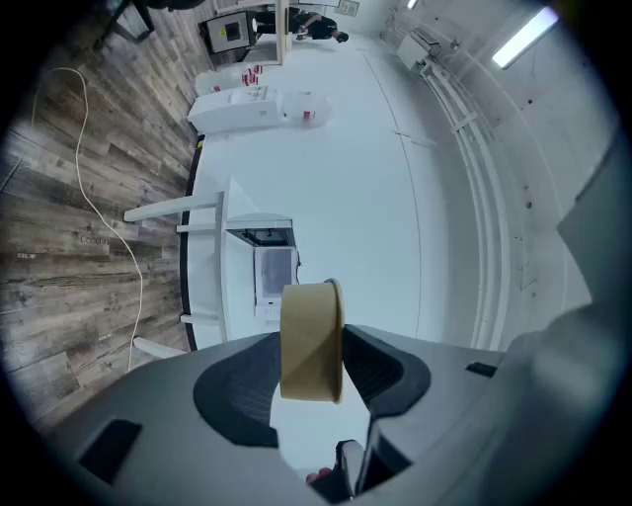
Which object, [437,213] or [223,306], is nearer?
[223,306]

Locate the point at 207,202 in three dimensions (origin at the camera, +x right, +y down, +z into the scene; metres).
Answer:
(-0.496, -0.235, 0.577)

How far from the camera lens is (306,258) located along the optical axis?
1.260m

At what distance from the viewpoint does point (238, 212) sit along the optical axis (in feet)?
2.119

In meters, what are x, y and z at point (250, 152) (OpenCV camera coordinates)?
(-0.651, -0.996, 1.242)

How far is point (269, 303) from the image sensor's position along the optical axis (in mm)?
883

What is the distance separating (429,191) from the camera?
57.65 inches

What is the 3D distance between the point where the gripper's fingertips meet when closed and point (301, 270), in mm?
1152

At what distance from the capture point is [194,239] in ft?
3.635

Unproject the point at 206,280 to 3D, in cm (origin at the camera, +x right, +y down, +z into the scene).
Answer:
(-94.1, 23.3, 110.7)

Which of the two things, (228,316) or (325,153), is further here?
(325,153)

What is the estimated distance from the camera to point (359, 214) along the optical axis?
1.336 meters

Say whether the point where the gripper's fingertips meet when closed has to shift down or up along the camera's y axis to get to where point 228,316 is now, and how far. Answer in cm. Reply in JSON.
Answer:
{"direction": "down", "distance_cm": 21.0}

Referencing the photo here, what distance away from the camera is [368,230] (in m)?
1.339

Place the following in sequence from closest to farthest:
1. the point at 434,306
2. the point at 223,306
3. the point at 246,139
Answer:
the point at 223,306
the point at 246,139
the point at 434,306

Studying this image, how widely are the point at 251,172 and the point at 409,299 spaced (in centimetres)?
200.9

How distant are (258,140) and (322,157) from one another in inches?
27.13

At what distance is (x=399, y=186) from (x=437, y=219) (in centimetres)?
63.8

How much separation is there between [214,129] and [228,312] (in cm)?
186.5

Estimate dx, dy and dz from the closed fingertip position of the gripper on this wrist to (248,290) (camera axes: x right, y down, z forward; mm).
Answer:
(-395, 158, 686)

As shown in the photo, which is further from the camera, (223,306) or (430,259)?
(430,259)

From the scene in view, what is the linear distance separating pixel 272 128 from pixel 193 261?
1538mm

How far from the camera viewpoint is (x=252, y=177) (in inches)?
48.67

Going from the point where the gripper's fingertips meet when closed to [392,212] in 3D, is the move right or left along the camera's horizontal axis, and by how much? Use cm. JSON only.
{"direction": "right", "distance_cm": 76.1}

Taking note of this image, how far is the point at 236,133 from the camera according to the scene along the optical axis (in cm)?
123.1

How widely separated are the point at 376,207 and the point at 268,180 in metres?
1.060

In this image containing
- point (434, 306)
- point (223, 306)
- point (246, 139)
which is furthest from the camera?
point (434, 306)
